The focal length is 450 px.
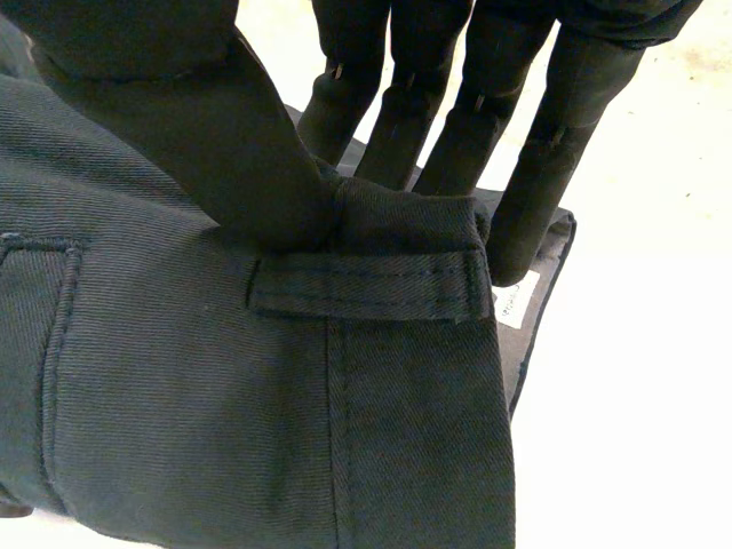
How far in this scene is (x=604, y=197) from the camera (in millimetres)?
533

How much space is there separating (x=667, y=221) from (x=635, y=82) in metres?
0.175

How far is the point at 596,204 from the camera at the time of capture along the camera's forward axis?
1.663ft

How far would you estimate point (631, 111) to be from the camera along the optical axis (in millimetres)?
558

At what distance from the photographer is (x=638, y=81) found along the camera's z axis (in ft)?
1.776

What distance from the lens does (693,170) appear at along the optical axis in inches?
21.64

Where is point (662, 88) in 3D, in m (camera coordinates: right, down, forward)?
(0.360, -0.218, 0.533)

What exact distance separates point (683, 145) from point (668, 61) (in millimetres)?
101

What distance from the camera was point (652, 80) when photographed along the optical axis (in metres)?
0.535

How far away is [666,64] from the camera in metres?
0.524

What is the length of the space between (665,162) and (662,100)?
7.6cm

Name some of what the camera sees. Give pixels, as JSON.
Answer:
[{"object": "waistband", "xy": [378, 245]}]

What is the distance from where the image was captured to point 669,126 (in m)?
0.544

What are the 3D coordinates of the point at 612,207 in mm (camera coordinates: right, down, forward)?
(284, -72, 508)
